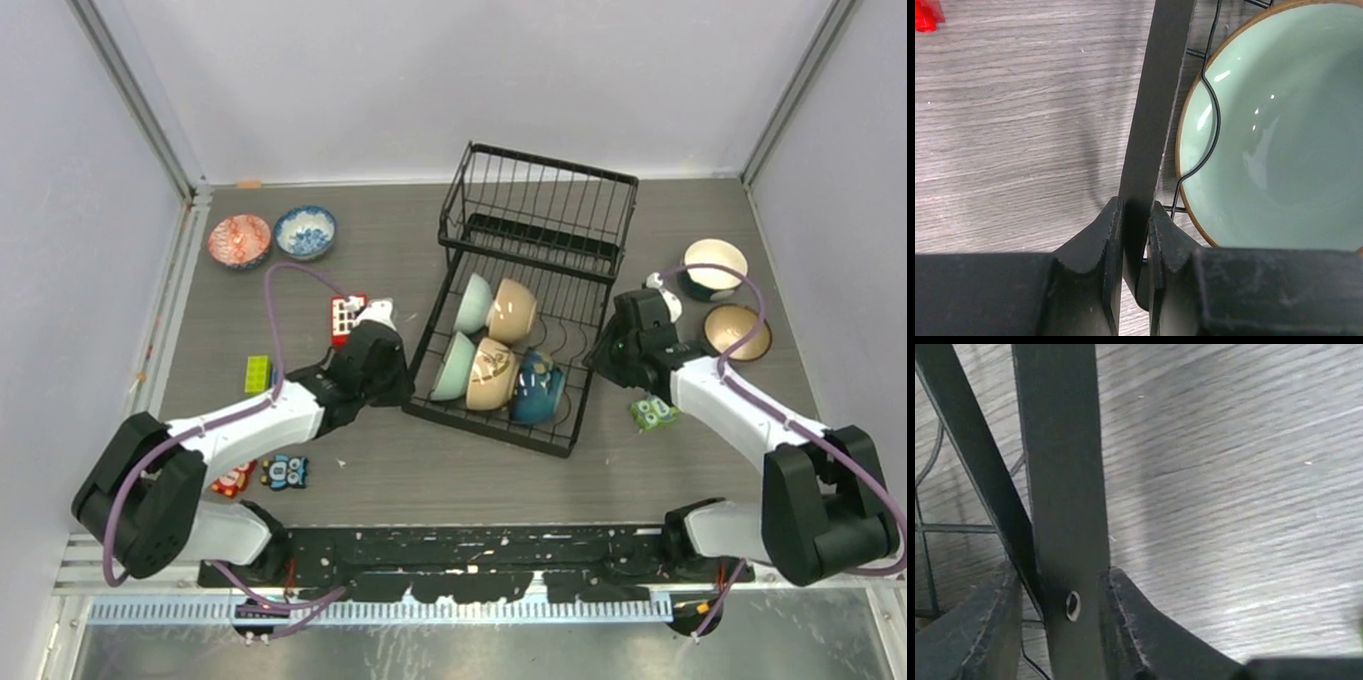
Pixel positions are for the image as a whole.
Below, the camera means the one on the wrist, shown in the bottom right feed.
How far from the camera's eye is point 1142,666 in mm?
79

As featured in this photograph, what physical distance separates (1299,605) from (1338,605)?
1.2 cm

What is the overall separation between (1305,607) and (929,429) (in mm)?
152

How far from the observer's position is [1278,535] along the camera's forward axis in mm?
180

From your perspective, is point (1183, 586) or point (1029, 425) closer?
point (1029, 425)

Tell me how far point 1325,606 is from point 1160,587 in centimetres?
5.5

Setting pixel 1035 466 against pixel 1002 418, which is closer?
pixel 1035 466

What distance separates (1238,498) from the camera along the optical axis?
18.0 cm

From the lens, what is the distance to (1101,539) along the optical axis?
15.3 centimetres

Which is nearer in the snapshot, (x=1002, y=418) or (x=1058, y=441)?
(x=1058, y=441)

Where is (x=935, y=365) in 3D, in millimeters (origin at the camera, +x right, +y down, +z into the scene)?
(-44, -32, 112)

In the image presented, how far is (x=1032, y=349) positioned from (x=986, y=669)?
0.244 ft

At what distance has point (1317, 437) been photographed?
0.552 feet

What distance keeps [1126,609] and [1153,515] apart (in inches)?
3.32

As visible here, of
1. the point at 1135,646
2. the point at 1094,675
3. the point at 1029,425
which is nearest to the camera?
the point at 1135,646

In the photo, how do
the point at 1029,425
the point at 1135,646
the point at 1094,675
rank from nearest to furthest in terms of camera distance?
1. the point at 1135,646
2. the point at 1029,425
3. the point at 1094,675

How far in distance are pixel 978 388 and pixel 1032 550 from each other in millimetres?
84

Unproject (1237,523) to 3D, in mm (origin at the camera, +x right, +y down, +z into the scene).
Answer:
(31, 4, 182)

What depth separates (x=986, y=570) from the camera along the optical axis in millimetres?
216

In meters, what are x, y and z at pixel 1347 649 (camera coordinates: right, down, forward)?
(0.067, 0.045, 0.185)

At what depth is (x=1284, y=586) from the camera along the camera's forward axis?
0.185 m

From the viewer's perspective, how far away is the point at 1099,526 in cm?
15.2

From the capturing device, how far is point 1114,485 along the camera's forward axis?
19.0 cm
